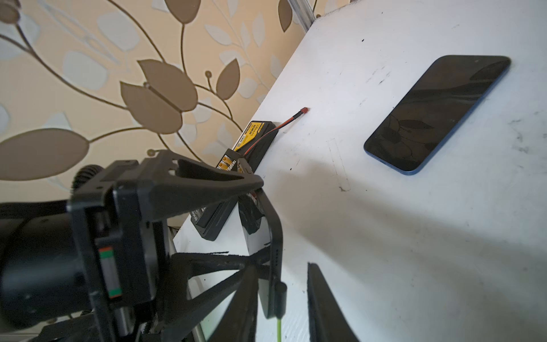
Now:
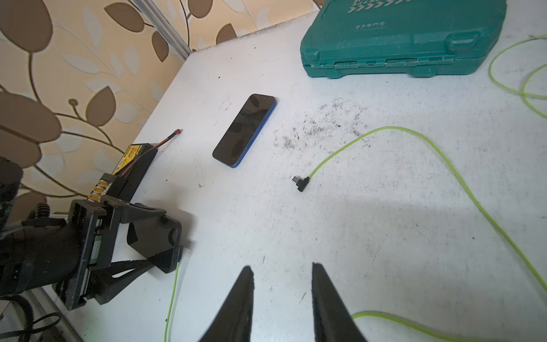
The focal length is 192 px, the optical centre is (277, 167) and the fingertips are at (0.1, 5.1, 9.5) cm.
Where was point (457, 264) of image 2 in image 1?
out of view
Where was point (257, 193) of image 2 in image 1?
[476, 235]
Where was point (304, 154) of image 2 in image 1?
out of view
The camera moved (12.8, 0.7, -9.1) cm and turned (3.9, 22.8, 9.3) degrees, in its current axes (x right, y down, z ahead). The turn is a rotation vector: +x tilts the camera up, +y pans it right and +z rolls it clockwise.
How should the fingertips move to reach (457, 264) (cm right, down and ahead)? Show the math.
Same point in image 1: out of view, so can't triangulate
Depth by eye ≈ 16.7 cm
Right of the camera ≈ 15.7 cm
Down from the camera ≈ 7.9 cm
Offset = (right, down, depth) − fingertips = (15.7, 7.9, 16.7) − (0.1, 5.1, 9.5) = (15.6, 2.8, 7.2) cm
Between the fingers? no
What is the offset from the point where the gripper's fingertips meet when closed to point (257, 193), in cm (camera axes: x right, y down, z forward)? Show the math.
Same point in image 1: (476, 235)
Lens distortion: small
Without the rotation = (476, 235) rotated by (-3.9, -22.8, -9.3) degrees = (368, 210)
Shift in x = 368 − 257 = 111 px
Pixels from centre = 368 − 277 = 91 px
Depth = (focal length × move right − pixels from centre × move ahead) / shift = (192 × 12.8 − 91 × (-9.1)) / 111 = (2457.6 − (-828.1)) / 111 = 3285.7 / 111 = 29.6 cm
Right of the camera ≈ -3.2 cm
Down from the camera ≈ 3.7 cm
Offset = (right, down, depth) − fingertips = (-3.2, 3.7, 29.6) − (0.1, 5.1, 9.5) = (-3.3, -1.4, 20.1) cm
Between the fingers? no
